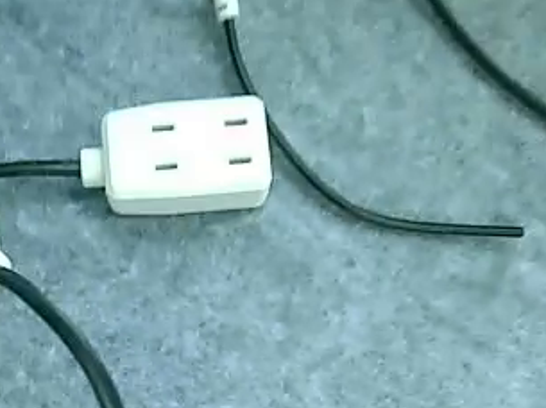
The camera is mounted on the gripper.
Distance of the plug near (192, 154) from the lens?
1: 0.140 metres
2: 0.083 metres
3: 0.404 metres
4: 0.238 metres
-> 4
Can you tell whether the plug near (192, 154) is broader than 0.02 metres?
1: No
2: Yes
-> 2
Can u tell how long the plug near (192, 154) is
1: 0.057 metres
2: 0.030 metres
3: 0.015 metres
-> 1
